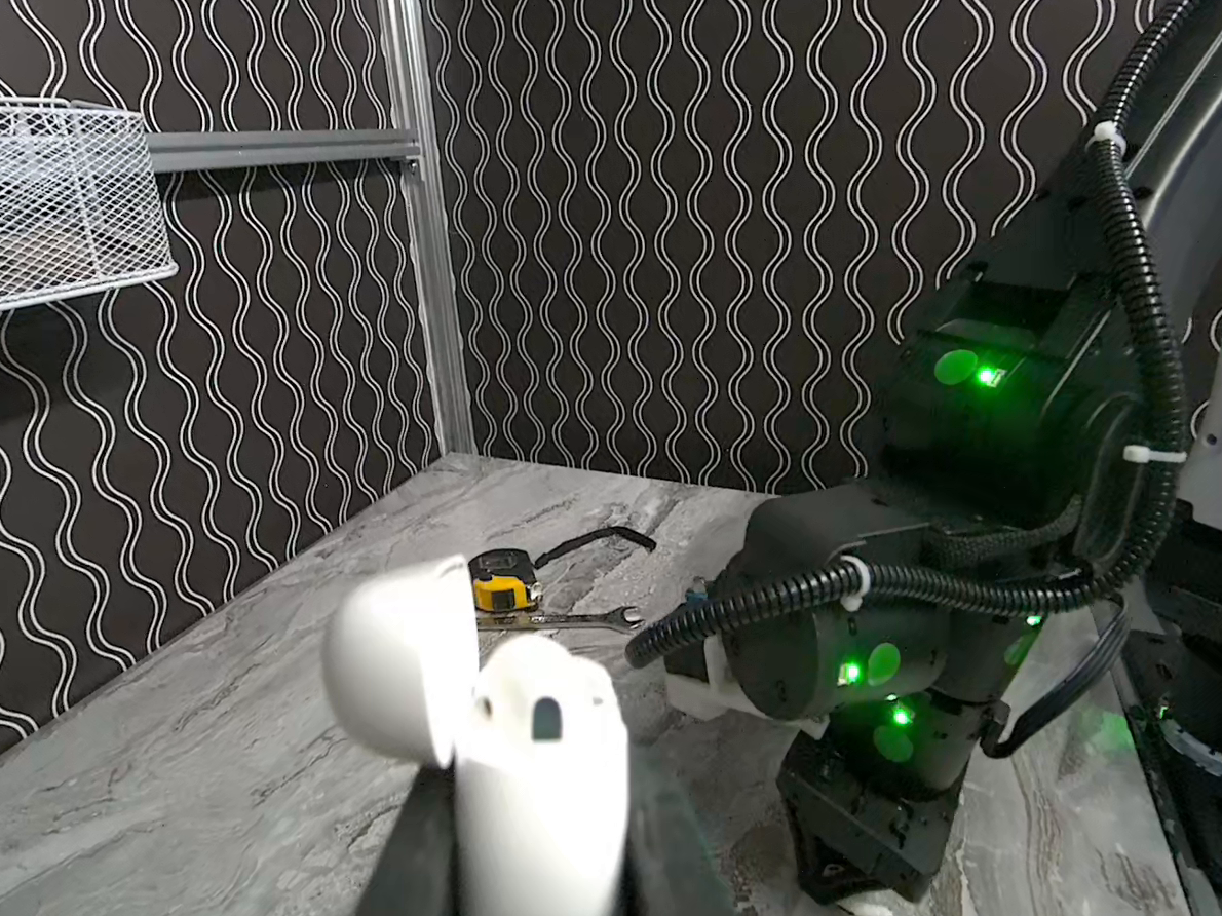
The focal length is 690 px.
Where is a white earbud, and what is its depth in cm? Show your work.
Location: (543, 741)
Endpoints: (457, 819), (626, 819)
Span in the image = 626 - 457 = 169 px
True span ≈ 1.7 cm
Distance from the camera = focal length × true span / span in the image = 690 × 1.7 / 169 = 6.9 cm
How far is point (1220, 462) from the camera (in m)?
0.341
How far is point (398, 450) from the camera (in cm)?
96.0
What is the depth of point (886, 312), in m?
0.700
